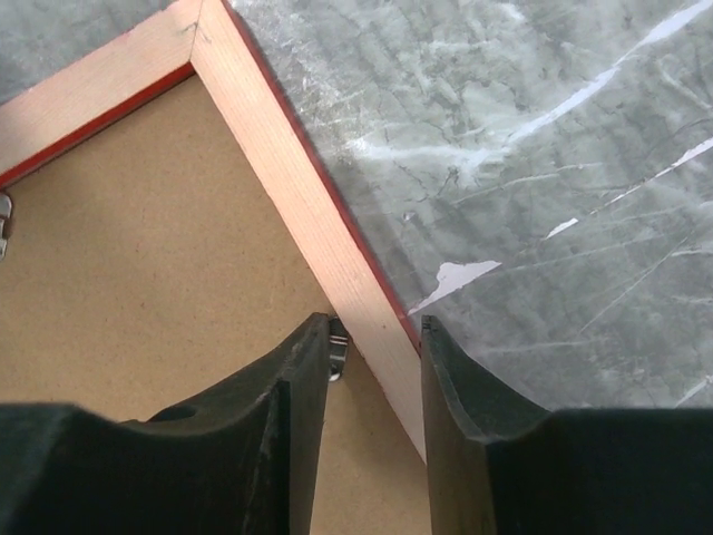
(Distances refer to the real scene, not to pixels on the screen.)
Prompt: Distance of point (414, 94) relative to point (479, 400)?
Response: Approx. 10.5 cm.

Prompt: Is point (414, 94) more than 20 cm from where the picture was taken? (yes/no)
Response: No.

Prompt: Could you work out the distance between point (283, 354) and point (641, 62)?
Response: Approx. 13.9 cm.

